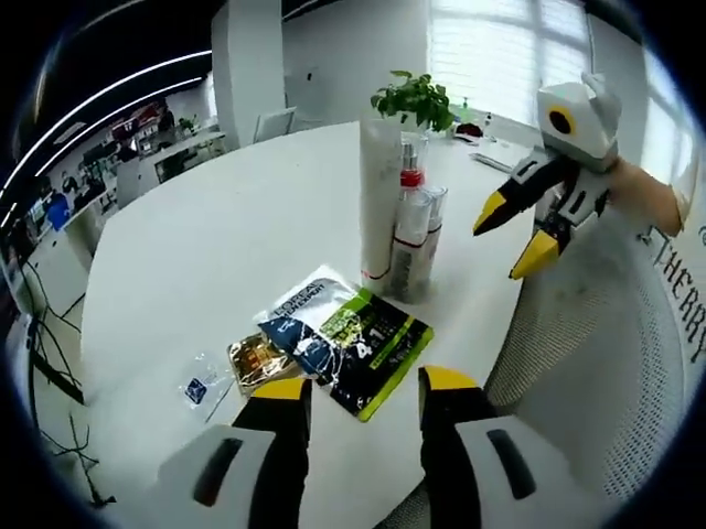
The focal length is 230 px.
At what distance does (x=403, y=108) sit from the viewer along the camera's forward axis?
0.829m

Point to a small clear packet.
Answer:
(201, 385)

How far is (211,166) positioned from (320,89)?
8.720ft

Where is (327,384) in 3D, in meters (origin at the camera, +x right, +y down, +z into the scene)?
(-0.028, 0.107, 0.187)

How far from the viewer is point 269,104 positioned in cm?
222.6

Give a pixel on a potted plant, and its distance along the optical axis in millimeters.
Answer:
[414,100], 766 millimeters

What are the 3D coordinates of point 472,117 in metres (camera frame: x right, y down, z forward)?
(0.827, -1.066, 1.295)

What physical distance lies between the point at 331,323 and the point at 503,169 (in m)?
0.792

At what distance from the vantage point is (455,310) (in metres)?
0.249

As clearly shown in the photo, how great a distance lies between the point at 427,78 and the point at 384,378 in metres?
1.239

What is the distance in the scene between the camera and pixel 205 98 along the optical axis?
3.405 m

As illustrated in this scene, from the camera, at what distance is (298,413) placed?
0.067 metres

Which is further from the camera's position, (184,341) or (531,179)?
(184,341)

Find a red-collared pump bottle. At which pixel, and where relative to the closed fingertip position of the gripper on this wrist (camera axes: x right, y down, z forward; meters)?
(410, 190), offset (0.051, -0.119, 0.080)

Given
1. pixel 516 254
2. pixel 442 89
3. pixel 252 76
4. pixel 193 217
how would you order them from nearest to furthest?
pixel 516 254 → pixel 193 217 → pixel 442 89 → pixel 252 76

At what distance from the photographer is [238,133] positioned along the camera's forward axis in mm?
2136

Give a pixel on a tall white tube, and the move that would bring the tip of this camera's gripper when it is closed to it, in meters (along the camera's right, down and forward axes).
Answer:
[378, 198], offset (0.019, -0.103, 0.059)

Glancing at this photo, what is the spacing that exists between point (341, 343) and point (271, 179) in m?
0.490

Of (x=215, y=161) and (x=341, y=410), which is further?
(x=215, y=161)

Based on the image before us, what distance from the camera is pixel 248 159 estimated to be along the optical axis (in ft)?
2.405

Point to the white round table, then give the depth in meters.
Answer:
(221,243), 0.346 meters

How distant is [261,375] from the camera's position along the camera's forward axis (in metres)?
0.190
